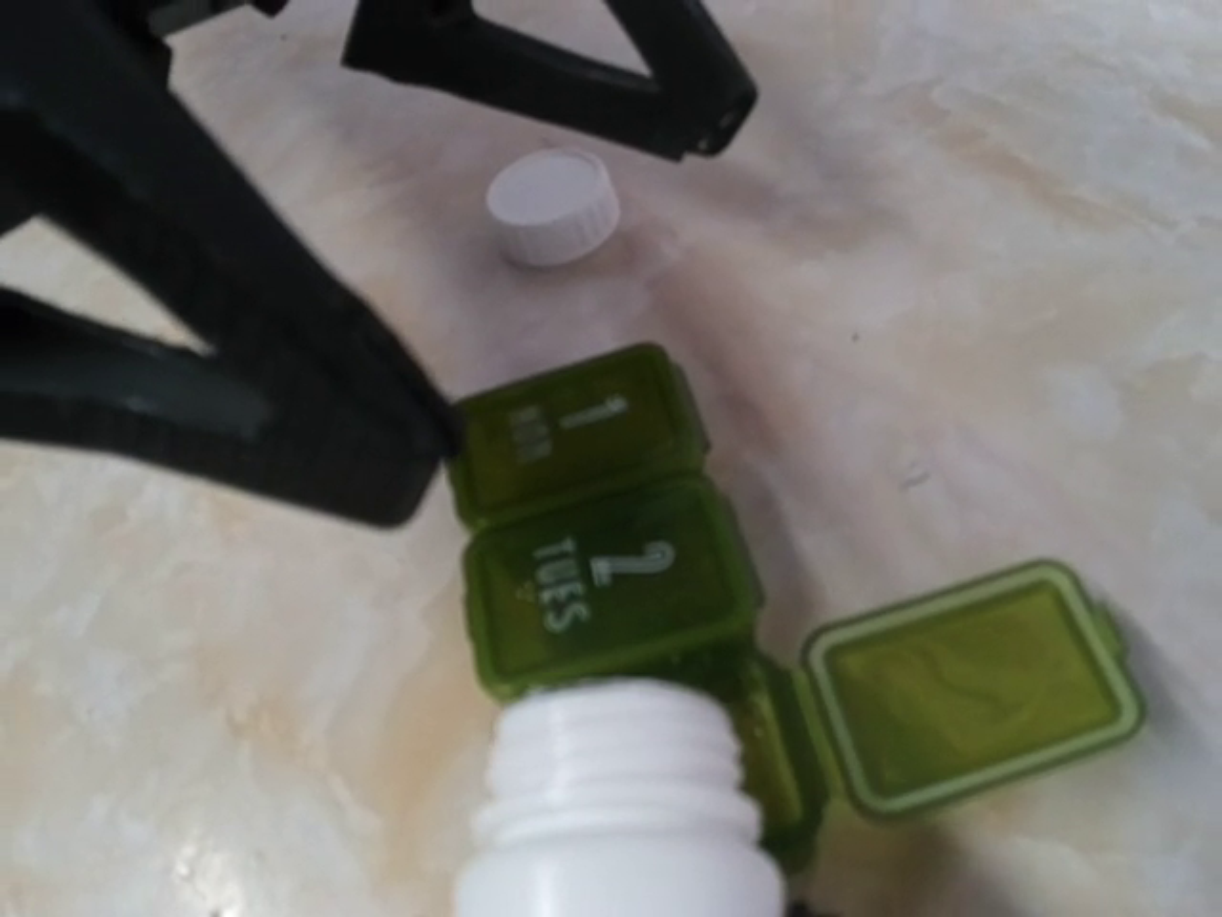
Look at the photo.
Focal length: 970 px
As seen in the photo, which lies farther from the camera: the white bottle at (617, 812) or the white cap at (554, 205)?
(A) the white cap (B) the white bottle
(A) the white cap
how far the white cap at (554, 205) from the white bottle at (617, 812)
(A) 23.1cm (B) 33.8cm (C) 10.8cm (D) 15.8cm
(D) 15.8cm
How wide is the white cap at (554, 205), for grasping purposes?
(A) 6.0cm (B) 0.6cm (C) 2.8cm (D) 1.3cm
(C) 2.8cm
